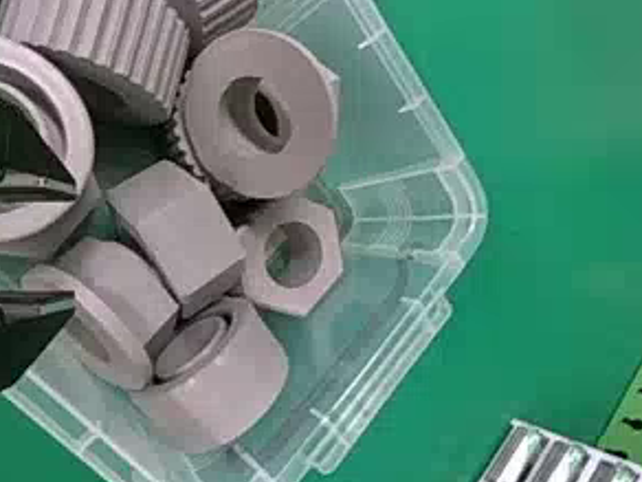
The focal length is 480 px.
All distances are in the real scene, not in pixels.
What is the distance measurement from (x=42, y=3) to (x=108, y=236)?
0.502ft

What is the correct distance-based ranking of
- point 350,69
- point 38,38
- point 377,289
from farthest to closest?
point 377,289 → point 350,69 → point 38,38

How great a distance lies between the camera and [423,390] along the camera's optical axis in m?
0.501

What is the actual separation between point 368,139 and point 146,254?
0.587ft

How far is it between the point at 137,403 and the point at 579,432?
57.9cm

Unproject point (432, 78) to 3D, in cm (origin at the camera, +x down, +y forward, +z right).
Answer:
(-16.8, 50.5, 11.2)

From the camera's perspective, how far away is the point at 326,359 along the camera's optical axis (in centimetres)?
32.1

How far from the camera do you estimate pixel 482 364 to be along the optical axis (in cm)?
54.4

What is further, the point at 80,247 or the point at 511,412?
the point at 511,412

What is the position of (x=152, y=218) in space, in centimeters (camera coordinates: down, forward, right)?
(-1.3, 26.5, -9.7)

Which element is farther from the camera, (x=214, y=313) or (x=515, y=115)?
(x=515, y=115)

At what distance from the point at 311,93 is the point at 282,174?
0.052m

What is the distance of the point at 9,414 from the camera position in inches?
11.83

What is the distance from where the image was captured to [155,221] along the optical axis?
0.869 ft

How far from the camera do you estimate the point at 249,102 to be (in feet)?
1.018

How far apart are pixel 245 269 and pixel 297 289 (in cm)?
4.6

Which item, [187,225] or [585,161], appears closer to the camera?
[187,225]

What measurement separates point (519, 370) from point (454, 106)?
12.27 inches

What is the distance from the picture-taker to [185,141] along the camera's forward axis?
298mm

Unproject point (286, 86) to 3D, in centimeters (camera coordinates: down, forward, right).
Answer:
(-8.7, 27.0, -2.0)

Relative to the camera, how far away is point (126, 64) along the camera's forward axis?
237mm

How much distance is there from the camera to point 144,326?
0.873 ft

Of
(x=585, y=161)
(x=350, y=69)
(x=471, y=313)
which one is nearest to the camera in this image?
(x=350, y=69)
